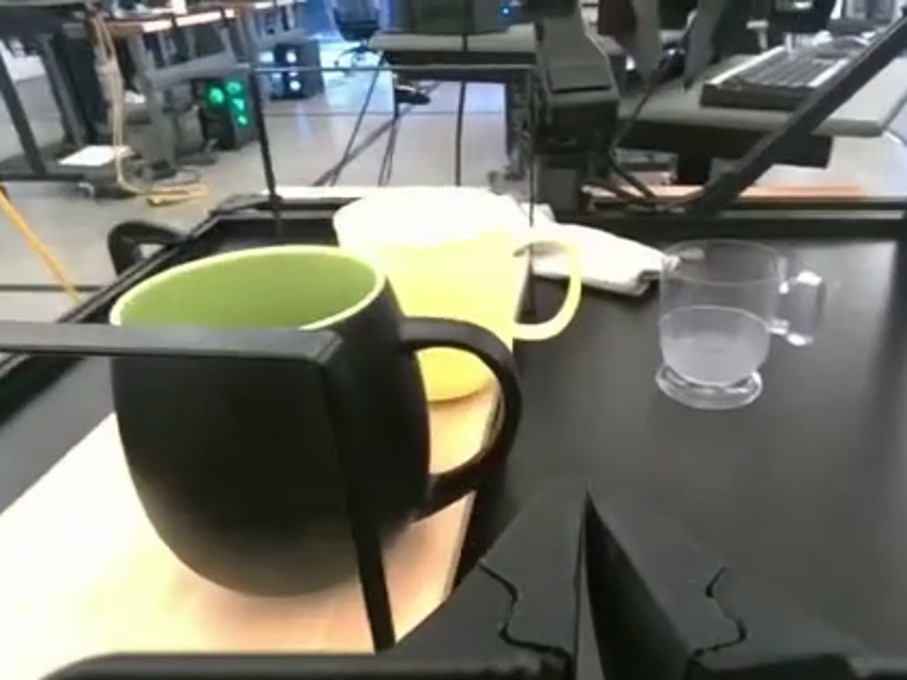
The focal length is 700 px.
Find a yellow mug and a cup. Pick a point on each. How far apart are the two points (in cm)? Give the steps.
Yellow mug: pixel (442, 237), depth: about 33.4 cm
Cup: pixel (277, 449), depth: about 21.3 cm
Difference in the image plane: about 10.0 cm
Depth difference = 33.4 - 21.3 = 12.1 cm
Straight-line distance = sqrt(difference in the image plane^2 + depth difference^2) = sqrt(10.0^2 + 12.1^2) = 15.7 cm
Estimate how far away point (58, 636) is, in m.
0.259
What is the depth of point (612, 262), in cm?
60.7
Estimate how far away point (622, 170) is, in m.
0.753
